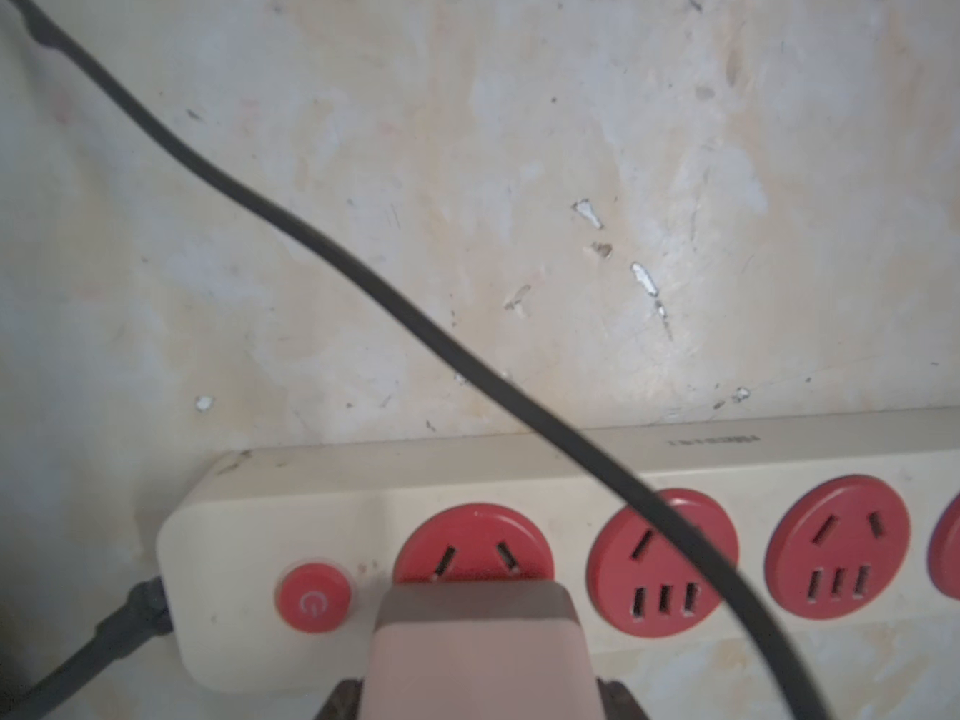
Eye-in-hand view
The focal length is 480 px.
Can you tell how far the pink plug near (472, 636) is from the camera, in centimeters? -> roughly 8.5 cm
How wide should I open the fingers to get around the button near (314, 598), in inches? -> roughly 0.6 in
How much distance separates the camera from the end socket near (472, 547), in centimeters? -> roughly 10.0 cm
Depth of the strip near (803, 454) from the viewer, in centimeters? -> roughly 11.2 cm
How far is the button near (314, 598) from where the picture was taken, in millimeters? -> roughly 100 mm
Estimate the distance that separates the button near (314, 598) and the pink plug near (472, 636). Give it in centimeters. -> roughly 3.6 cm
